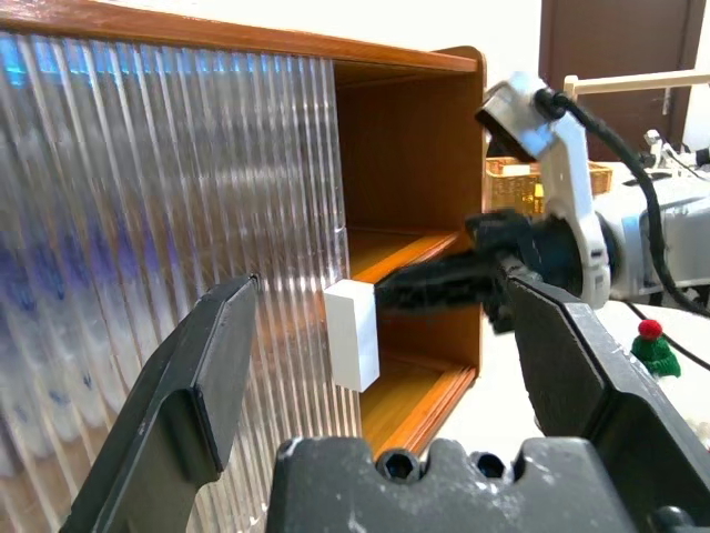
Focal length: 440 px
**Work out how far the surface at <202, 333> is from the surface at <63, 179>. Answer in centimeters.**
10.9

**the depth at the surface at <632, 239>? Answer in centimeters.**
23.9

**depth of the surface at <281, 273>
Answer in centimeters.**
23.3

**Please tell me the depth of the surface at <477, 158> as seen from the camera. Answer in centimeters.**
38.8

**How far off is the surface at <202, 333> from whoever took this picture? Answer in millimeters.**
79

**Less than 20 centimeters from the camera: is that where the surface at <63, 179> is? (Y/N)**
Y

